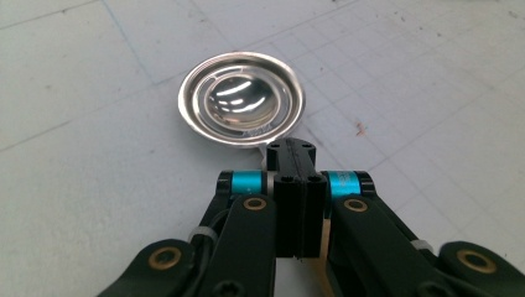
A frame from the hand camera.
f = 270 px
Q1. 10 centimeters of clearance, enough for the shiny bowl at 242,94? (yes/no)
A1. yes

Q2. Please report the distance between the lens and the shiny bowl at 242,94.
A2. 17.5 centimeters

